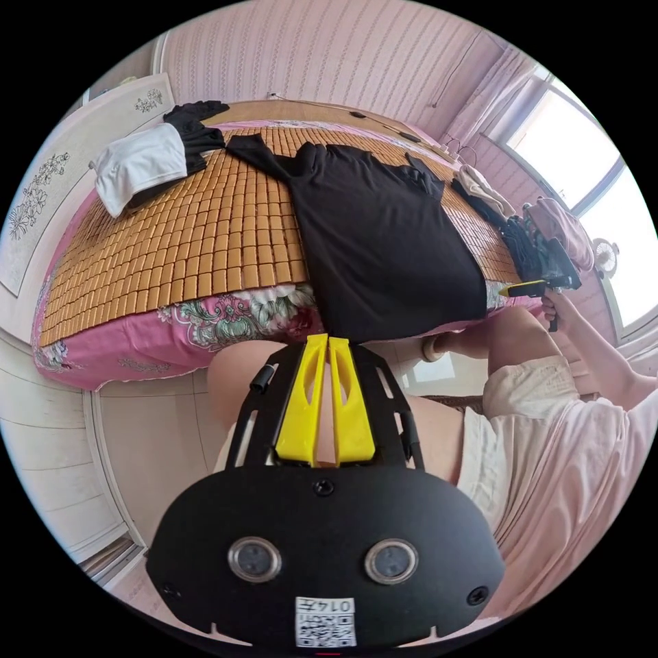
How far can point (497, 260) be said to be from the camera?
500mm

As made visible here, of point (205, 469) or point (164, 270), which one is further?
point (205, 469)

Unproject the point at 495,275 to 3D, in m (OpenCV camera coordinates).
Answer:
(0.505, -0.182, 0.459)

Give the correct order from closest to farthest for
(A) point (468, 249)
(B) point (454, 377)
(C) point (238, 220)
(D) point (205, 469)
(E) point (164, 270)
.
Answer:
1. (E) point (164, 270)
2. (C) point (238, 220)
3. (A) point (468, 249)
4. (D) point (205, 469)
5. (B) point (454, 377)

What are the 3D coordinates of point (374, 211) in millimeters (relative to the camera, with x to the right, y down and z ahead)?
(97, -286, 391)

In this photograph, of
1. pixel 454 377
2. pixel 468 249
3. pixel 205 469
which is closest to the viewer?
pixel 468 249

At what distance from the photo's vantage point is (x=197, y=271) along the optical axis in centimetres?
25.9

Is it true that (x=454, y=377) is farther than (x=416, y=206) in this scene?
Yes

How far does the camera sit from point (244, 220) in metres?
0.31

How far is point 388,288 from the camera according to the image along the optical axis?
0.34 m

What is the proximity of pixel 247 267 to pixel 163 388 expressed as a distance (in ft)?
2.55

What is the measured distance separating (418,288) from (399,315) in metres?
0.07

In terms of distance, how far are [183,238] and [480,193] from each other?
1.05m

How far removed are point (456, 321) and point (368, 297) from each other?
283 millimetres

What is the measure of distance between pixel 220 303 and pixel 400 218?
17.05 inches

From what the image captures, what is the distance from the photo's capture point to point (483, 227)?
558 mm

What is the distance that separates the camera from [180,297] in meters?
0.24

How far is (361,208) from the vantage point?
1.264 ft

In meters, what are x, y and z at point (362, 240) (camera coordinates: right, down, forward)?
(0.059, -0.183, 0.350)

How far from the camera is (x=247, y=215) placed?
315mm

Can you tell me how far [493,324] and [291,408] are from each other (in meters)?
0.61

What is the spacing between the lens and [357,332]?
12.78 inches

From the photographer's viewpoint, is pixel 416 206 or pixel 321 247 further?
pixel 416 206
